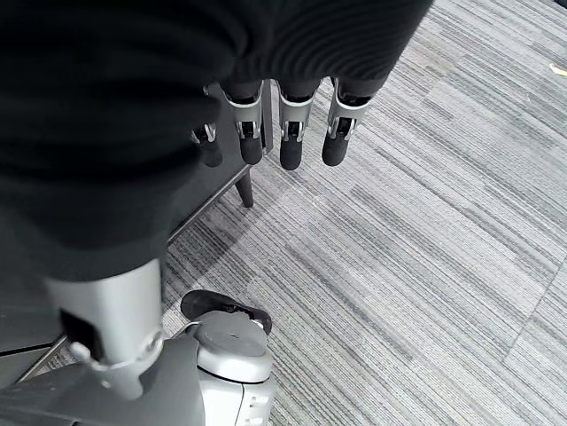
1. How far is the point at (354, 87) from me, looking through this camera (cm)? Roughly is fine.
About 11 centimeters
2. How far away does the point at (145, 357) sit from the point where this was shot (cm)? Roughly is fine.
About 9 centimeters
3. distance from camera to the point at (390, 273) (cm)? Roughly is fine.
About 57 centimeters
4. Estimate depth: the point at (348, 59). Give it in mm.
About 76 millimeters
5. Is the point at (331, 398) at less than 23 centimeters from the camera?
No
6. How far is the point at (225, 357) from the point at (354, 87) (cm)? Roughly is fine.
About 19 centimeters
